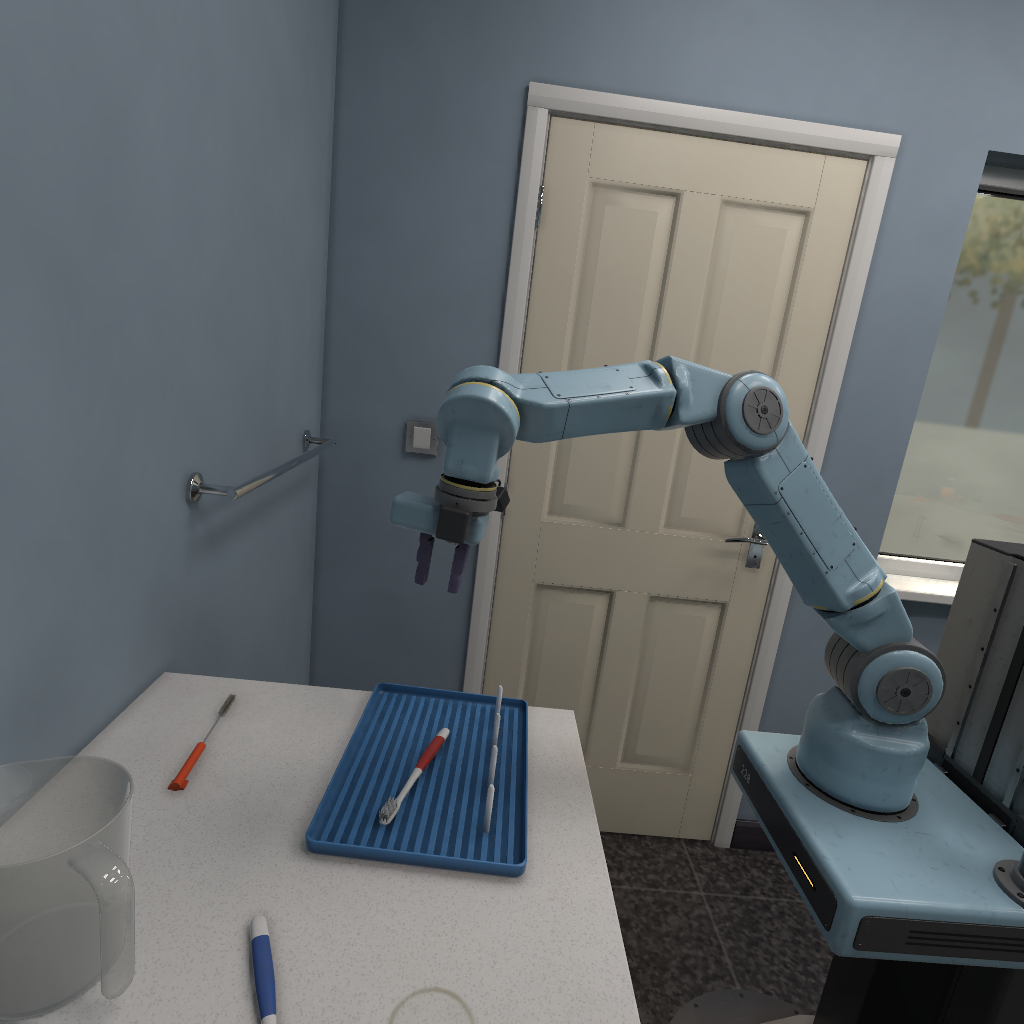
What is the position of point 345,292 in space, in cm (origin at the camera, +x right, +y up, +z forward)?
(-41.8, 55.2, 155.6)

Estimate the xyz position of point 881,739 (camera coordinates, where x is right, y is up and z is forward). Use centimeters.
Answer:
(48.1, -29.6, 80.6)

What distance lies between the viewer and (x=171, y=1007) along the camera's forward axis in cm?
47.8

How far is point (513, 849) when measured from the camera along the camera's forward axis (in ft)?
2.172

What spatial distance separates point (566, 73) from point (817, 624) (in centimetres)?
159.6

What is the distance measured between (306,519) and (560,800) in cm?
108.4

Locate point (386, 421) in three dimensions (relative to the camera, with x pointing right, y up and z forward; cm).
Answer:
(-33.2, 23.9, 163.6)

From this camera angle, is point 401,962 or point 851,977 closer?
point 401,962

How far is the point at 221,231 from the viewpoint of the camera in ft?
3.145

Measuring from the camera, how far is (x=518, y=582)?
1756mm

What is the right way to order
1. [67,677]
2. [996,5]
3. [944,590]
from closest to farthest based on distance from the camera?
1. [67,677]
2. [996,5]
3. [944,590]

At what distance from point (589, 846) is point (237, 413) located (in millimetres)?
888

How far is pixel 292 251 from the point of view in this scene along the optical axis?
1282 millimetres

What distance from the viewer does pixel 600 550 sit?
173.9 centimetres

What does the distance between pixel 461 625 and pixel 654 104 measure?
4.628 feet

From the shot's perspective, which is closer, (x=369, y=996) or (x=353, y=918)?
(x=369, y=996)

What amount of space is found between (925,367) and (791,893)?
154.1 cm

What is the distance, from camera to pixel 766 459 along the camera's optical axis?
741 mm

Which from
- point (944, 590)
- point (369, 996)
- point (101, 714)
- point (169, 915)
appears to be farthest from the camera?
point (944, 590)

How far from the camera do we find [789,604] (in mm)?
1789

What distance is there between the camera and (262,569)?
1311mm

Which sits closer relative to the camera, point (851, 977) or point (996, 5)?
point (851, 977)

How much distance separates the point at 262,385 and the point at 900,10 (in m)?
1.675
